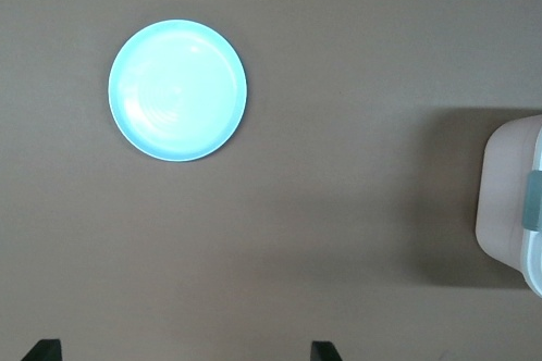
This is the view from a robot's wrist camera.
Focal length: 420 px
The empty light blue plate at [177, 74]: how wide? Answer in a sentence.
The span of the empty light blue plate at [177, 74] from edge to edge is 18.7 centimeters.
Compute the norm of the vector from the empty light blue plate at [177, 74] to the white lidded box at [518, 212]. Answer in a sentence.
The distance of the empty light blue plate at [177, 74] from the white lidded box at [518, 212] is about 45.5 centimeters.
